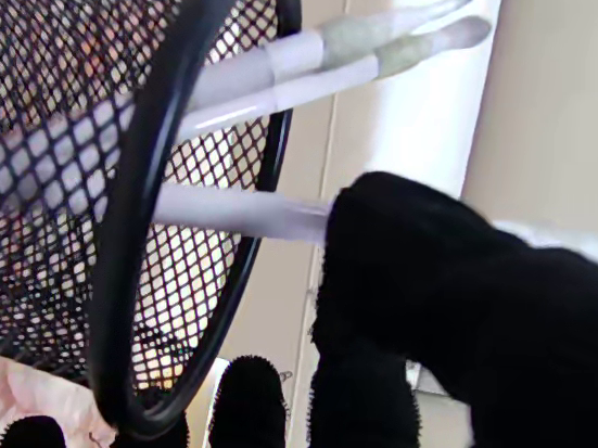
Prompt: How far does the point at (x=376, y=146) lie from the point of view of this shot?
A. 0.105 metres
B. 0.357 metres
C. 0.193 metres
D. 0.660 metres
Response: B

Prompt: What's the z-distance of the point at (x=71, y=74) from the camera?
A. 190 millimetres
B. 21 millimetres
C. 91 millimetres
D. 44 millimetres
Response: C

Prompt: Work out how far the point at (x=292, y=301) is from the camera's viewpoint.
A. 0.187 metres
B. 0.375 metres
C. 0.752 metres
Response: B

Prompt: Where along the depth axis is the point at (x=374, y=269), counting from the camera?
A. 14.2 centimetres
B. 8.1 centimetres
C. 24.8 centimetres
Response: B

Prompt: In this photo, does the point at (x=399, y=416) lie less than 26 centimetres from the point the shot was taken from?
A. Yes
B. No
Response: A

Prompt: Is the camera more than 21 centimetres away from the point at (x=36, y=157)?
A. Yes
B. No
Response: B

